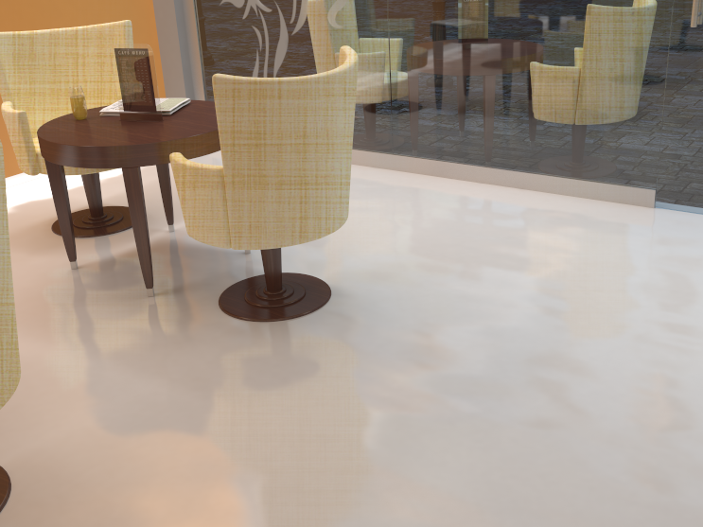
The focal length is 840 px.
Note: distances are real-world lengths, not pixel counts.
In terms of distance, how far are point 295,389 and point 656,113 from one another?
250cm

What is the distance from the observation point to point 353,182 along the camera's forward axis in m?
5.07

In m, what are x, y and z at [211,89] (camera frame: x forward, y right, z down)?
(5.91, -0.97, -1.22)

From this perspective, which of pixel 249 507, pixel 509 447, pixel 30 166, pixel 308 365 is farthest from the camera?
pixel 30 166

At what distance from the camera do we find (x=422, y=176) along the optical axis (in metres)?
5.11

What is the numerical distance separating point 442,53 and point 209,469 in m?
3.06

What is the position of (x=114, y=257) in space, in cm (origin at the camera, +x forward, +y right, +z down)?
(413, -114, -3)

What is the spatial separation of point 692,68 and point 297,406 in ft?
8.70

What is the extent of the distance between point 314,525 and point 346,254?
192 cm

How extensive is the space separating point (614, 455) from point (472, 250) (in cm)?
167

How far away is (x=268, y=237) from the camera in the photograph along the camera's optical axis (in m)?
3.15

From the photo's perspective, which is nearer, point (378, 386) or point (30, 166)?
point (378, 386)

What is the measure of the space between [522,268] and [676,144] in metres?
1.19

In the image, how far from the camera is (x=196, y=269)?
12.9 feet

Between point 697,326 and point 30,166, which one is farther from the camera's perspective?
point 30,166

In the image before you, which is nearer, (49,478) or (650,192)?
(49,478)

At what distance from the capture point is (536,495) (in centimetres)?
231

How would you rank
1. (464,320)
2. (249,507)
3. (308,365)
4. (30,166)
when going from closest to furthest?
(249,507) → (308,365) → (464,320) → (30,166)

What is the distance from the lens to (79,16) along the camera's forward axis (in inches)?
211

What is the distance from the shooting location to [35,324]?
11.5 ft

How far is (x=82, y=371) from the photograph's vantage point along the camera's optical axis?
3.11 m

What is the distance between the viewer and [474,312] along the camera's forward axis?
3.37 metres

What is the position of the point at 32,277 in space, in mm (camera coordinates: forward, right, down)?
(3952, -1465, 65)
